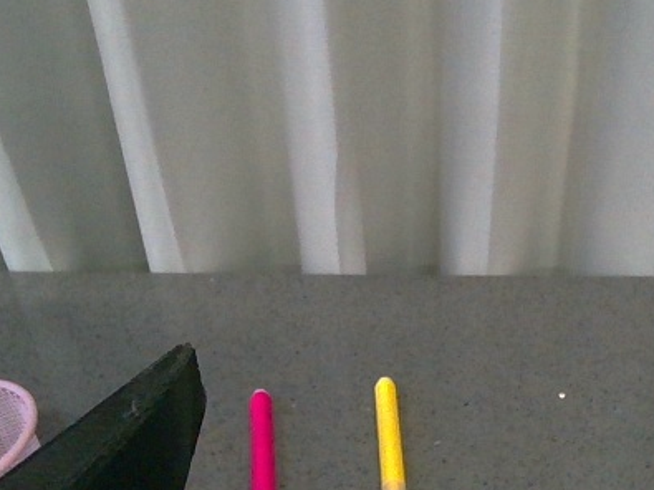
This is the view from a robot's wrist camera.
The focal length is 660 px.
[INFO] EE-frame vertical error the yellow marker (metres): down: 0.290
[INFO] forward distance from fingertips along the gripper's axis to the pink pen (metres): 0.207
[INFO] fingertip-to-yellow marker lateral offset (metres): left: 0.020
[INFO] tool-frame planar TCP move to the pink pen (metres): left: 0.101, then down: 0.293
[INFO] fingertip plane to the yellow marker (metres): 0.231
